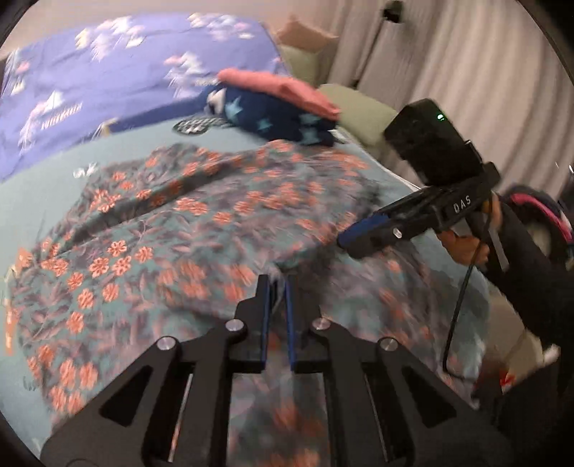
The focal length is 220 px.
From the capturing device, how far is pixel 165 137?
0.325m

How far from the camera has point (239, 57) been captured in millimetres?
825

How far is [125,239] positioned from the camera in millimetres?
171

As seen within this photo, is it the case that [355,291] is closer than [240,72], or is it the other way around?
[355,291]

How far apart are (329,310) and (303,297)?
3.21 inches

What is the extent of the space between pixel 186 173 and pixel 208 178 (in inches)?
1.16

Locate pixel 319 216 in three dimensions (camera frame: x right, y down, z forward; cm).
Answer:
(4.7, -1.1, 24.5)

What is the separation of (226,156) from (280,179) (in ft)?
0.285

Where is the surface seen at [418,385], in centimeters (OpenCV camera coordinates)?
(4.7, 5.2, 4.7)

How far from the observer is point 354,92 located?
3.594ft

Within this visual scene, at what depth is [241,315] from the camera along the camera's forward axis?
86 mm

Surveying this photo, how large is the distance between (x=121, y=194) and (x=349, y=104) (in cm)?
122.9

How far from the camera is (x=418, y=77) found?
858mm

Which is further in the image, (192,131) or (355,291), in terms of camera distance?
(192,131)

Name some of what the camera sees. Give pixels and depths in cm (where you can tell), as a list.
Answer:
- flowery cloth (201, 223): 20.8 cm
- black cable (457, 308)
- teal bed sheet (32, 194)

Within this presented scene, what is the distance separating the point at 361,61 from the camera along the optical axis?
108.7 centimetres

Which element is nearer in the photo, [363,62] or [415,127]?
[415,127]

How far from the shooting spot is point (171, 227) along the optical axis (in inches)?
7.70
